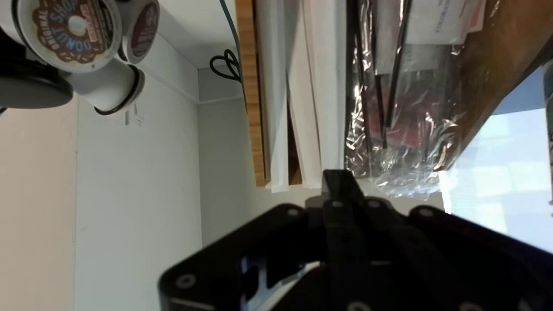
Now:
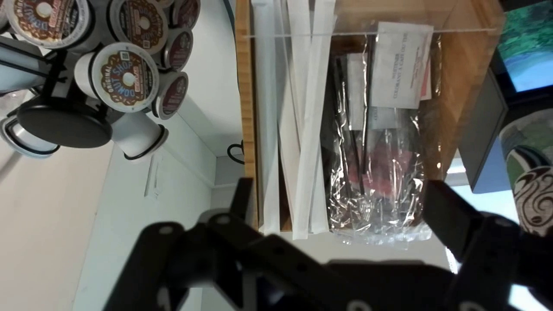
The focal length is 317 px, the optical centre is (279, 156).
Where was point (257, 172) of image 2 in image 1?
[262, 131]
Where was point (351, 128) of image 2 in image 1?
[377, 72]
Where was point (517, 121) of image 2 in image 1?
out of view
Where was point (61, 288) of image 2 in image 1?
[60, 230]
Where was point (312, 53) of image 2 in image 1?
out of view
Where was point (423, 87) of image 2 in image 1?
[474, 16]
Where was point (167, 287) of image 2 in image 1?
on the gripper
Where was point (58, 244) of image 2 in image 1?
[44, 186]
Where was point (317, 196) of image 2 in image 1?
[332, 152]
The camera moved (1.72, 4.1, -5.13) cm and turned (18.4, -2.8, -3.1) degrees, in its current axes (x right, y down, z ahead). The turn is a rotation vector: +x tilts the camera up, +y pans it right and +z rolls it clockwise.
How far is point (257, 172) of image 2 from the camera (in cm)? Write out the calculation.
In image 1: (262, 131)
Lens distortion: small
Corrected for the turn = (262, 131) rotated by (-18.4, 2.8, 3.1) degrees = (276, 234)
Parallax in y = 234 - 172 = 62 px
Pixels from centre = 234 - 156 = 78 px
Depth = (focal length × move down - pixels from centre × move ahead) / parallax = (317 × 4.1 - 78 × (-5.13)) / 62 = (1299.7 - (-400.14)) / 62 = 1699.84 / 62 = 27.4 cm
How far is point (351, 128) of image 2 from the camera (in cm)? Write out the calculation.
In image 1: (377, 72)
Lens distortion: small
Corrected for the turn = (377, 72) rotated by (-18.4, 2.8, 3.1) degrees = (393, 181)
Parallax in y = 181 - 128 = 53 px
Pixels from centre = 181 - 156 = 25 px
Depth = (focal length × move down - pixels from centre × move ahead) / parallax = (317 × 4.1 - 25 × (-5.13)) / 53 = (1299.7 - (-128.25)) / 53 = 1427.95 / 53 = 26.9 cm
